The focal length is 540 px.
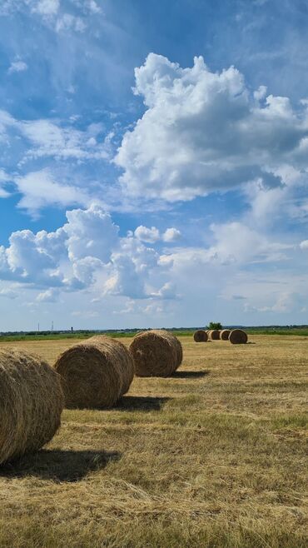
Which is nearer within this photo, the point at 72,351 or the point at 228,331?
the point at 72,351

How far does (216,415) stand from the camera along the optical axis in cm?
989

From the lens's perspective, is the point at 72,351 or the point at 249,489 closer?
the point at 249,489

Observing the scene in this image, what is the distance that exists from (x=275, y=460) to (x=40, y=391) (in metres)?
3.48

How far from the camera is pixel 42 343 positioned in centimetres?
4809

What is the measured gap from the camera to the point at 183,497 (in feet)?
18.4

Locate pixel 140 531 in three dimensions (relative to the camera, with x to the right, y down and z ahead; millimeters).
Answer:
(-121, 2276, 4762)

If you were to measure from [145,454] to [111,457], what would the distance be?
1.49ft

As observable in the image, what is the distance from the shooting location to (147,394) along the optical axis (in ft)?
45.2

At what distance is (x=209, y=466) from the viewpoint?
670 centimetres

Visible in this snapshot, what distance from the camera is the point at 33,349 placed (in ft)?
117

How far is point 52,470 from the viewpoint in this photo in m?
6.83

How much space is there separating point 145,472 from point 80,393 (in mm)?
5960

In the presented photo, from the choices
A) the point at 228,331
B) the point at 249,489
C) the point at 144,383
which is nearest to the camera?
the point at 249,489

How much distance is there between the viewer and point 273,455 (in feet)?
23.9

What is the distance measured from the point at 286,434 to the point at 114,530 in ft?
14.7

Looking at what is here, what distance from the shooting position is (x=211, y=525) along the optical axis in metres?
4.87

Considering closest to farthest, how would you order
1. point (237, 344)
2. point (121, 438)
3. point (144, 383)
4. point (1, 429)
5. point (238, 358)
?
point (1, 429)
point (121, 438)
point (144, 383)
point (238, 358)
point (237, 344)

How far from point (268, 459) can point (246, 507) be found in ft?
5.94

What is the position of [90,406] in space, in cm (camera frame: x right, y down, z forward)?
(-144, 299, 1215)

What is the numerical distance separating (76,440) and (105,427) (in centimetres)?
91

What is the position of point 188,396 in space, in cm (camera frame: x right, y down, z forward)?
(81, 284, 1256)
